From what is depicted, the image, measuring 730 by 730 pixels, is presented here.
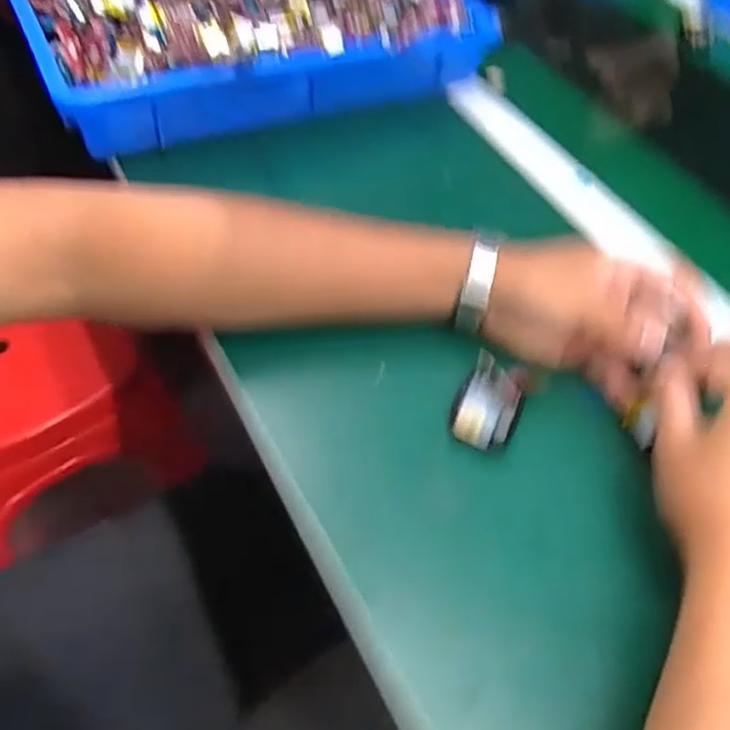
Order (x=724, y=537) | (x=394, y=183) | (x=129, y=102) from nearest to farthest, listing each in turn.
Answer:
(x=724, y=537)
(x=129, y=102)
(x=394, y=183)

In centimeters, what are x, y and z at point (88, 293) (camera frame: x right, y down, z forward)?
(-14.4, -3.9, 37.3)

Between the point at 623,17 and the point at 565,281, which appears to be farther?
the point at 623,17

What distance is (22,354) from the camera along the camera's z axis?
797 millimetres

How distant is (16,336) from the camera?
793 mm

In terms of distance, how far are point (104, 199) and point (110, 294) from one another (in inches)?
1.96

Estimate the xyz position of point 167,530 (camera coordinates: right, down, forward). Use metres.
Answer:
(-0.173, 0.145, 0.642)

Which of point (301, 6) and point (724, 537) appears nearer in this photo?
point (724, 537)

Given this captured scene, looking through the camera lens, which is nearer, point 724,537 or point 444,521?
point 724,537

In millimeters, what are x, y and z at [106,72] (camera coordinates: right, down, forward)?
(-195, -222, 521)

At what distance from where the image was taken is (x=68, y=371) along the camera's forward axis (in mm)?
813

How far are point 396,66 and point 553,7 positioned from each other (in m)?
0.635

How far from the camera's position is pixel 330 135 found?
0.554 metres

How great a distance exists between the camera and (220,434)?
85.6 centimetres

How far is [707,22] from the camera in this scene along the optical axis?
0.734 m

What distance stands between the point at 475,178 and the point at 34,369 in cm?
54.3

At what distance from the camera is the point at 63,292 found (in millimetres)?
368

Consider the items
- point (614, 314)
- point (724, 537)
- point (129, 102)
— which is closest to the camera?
point (724, 537)

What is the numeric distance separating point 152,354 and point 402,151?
1.349ft

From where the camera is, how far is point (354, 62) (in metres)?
0.538

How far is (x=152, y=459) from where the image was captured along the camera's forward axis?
866 mm

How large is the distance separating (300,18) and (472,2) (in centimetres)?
15.7

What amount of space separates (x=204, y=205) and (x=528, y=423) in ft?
0.735
